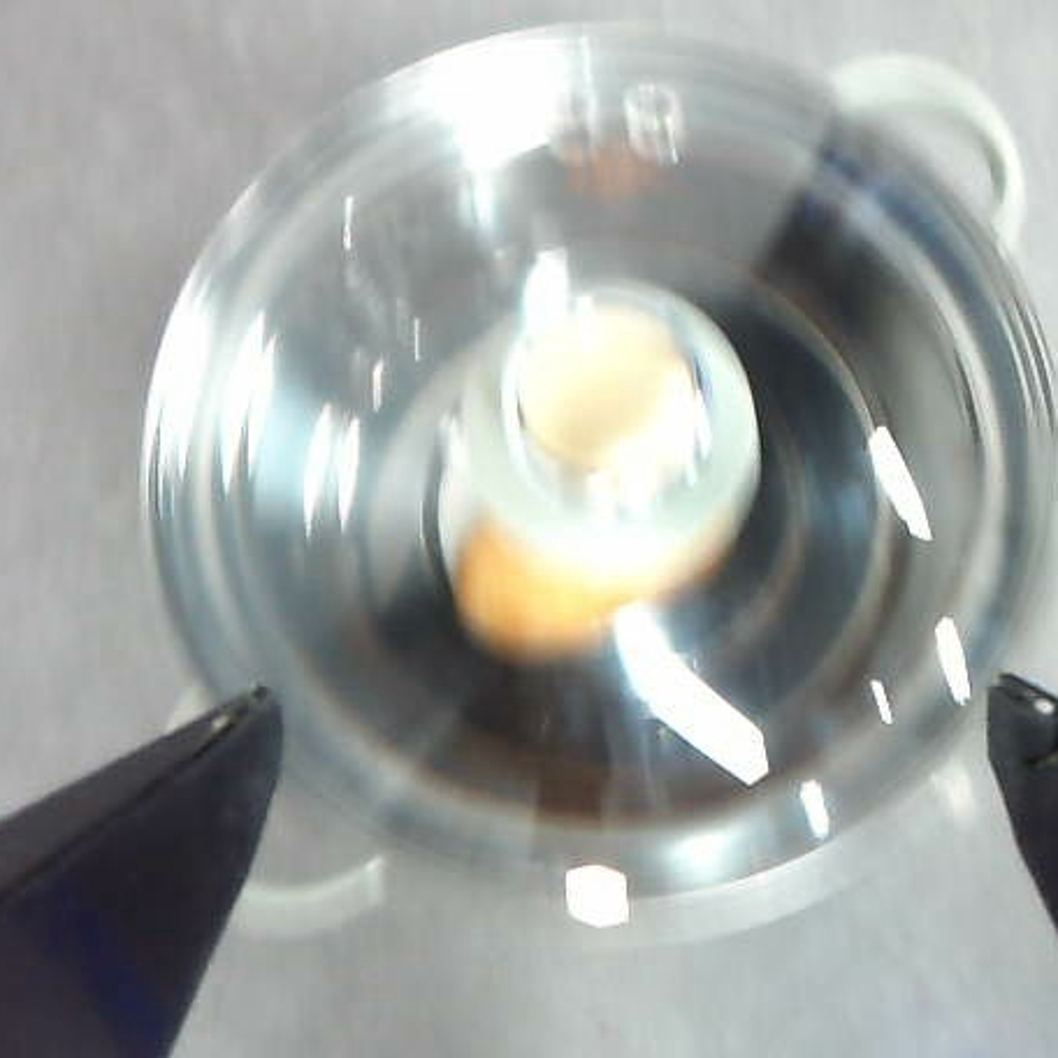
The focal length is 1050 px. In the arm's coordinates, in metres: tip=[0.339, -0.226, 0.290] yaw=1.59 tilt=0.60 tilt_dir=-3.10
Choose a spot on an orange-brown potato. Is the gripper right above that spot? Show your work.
Orange-brown potato: at (530, 604)
Spot straight below the gripper: (654, 747)
Gap right in the picture ≈ -0.034 m
Gap up in the picture ≈ 0.039 m
Picture right, in the arm's axes = (cos(yaw), sin(yaw)) = (cos(1.59), sin(1.59)) = (-0.019, 1.000)
Picture up, in the arm's axes = (-sin(yaw), cos(yaw)) = (-1.000, -0.019)
Move = gap right × picture right + gap up × picture up = -0.034 × (-0.019, 1.000) + 0.039 × (-1.000, -0.019) = (-0.038, -0.035) m
New position = tip + move = (0.339, -0.226) + (-0.038, -0.035) = (0.301, -0.261) m
Distance to move = √((-0.038)² + (-0.035)²) = 0.052 m
Lined up (within 0.02 m)? 0.052 ≥ 0.02, so no
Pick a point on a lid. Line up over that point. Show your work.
Lid: at (295, 411)
Spot straight below the gripper: (654, 747)
Gap right in the picture ≈ -0.104 m
Gap up in the picture ≈ 0.097 m
Picture right, in the arm's axes = (cos(yaw), sin(yaw)) = (cos(1.59), sin(1.59)) = (-0.019, 1.000)
Picture up, in the arm's axes = (-sin(yaw), cos(yaw)) = (-1.000, -0.019)
Move = gap right × picture right + gap up × picture up = -0.104 × (-0.019, 1.000) + 0.097 × (-1.000, -0.019) = (-0.095, -0.106) m
New position = tip + move = (0.339, -0.226) + (-0.095, -0.106) = (0.244, -0.332) m
Distance to move = √((-0.095)² + (-0.106)²) = 0.142 m
Lined up to begin with (within 0.02 m)? 0.142 ≥ 0.02, so no
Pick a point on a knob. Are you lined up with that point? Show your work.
Knob: at (599, 444)
Spot straight below the gripper: (654, 747)
Gap right in the picture ≈ -0.009 m
Gap up in the picture ≈ 0.062 m
Picture right, in the arm's axes = (cos(yaw), sin(yaw)) = (cos(1.59), sin(1.59)) = (-0.019, 1.000)
Picture up, in the arm's axes = (-sin(yaw), cos(yaw)) = (-1.000, -0.019)
Move = gap right × picture right + gap up × picture up = -0.009 × (-0.019, 1.000) + 0.062 × (-1.000, -0.019) = (-0.062, -0.010) m
New position = tip + move = (0.339, -0.226) + (-0.062, -0.010) = (0.277, -0.236) m
Distance to move = √((-0.062)² + (-0.010)²) = 0.063 m
Lined up (within 0.02 m)? 0.063 ≥ 0.02, so no
